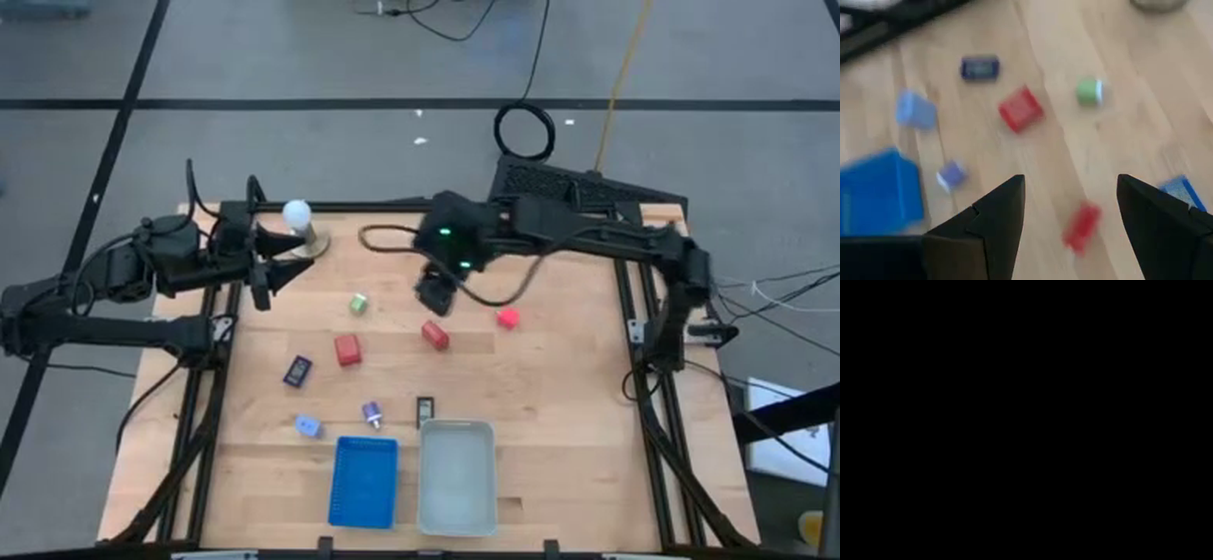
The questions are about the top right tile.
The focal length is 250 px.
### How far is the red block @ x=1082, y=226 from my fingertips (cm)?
~20.8 cm.

